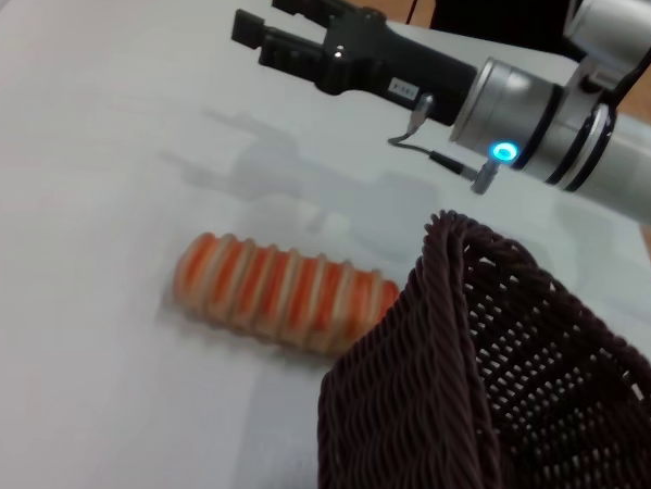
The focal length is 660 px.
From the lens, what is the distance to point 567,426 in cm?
49.5

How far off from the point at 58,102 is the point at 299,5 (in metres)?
0.325

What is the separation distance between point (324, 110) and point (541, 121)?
35.5 cm

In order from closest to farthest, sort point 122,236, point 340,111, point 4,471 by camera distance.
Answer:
point 4,471 < point 122,236 < point 340,111

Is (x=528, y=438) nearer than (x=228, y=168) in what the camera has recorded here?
Yes

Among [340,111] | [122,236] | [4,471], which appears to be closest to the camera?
[4,471]

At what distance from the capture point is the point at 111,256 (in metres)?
0.579

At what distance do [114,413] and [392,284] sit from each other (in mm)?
243

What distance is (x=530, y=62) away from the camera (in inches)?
39.70

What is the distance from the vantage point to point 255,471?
0.480 m

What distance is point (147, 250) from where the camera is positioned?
59.1cm

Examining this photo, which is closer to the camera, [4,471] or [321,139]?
[4,471]

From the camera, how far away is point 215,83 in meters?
0.775

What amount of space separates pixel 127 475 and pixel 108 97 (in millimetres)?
425

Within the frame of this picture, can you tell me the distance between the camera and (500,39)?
1131mm

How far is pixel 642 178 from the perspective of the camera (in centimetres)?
47.0

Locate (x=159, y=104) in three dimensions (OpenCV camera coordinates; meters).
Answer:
(-0.183, -0.154, 0.728)

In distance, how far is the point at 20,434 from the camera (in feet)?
1.524

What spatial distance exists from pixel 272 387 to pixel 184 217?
7.62 inches

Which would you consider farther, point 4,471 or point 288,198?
point 288,198

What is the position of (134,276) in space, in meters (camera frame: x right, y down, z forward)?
(-0.165, 0.028, 0.570)

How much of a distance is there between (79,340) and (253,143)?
0.294 m

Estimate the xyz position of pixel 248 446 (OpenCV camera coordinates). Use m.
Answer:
(-0.057, 0.150, 0.491)
